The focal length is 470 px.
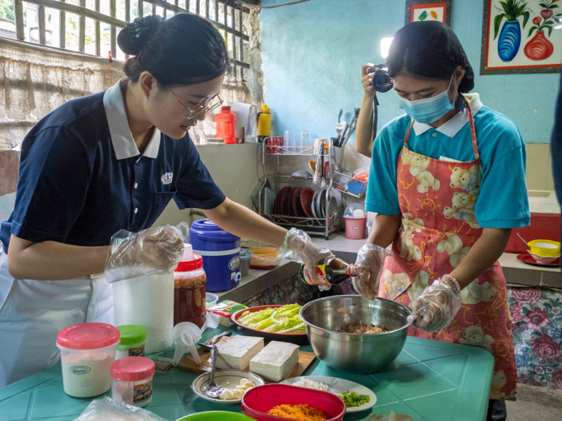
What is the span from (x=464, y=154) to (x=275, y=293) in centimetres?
164

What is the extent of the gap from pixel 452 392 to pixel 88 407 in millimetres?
847

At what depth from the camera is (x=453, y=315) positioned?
144 centimetres

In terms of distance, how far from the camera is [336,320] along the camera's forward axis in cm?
153

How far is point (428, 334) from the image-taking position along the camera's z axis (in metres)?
1.67

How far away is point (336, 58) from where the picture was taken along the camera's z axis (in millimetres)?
3695

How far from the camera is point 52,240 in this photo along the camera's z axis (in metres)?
1.21

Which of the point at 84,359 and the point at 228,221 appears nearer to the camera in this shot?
the point at 84,359

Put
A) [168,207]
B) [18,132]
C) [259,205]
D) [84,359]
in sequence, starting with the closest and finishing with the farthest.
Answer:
[84,359] → [18,132] → [168,207] → [259,205]

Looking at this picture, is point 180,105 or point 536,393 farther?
point 536,393

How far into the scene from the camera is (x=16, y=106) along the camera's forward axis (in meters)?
2.02

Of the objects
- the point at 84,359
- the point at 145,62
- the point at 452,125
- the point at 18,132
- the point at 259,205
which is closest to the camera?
the point at 84,359

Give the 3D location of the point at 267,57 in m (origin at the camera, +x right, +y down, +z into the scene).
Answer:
(-0.11, -1.29, 3.96)

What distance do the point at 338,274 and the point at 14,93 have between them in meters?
1.57

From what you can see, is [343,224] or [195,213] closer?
[195,213]

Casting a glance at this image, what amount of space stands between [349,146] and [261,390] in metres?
2.85

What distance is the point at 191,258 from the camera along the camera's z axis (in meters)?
1.49

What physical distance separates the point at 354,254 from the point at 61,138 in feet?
7.03

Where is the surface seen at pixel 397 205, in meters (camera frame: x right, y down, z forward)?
(0.46, -0.02, 1.84)

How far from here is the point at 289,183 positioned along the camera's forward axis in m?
3.89

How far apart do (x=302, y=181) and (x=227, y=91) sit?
0.91 m

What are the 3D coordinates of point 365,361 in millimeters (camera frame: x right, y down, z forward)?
(219, 392, 1221)

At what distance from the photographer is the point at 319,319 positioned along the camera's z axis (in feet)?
4.91
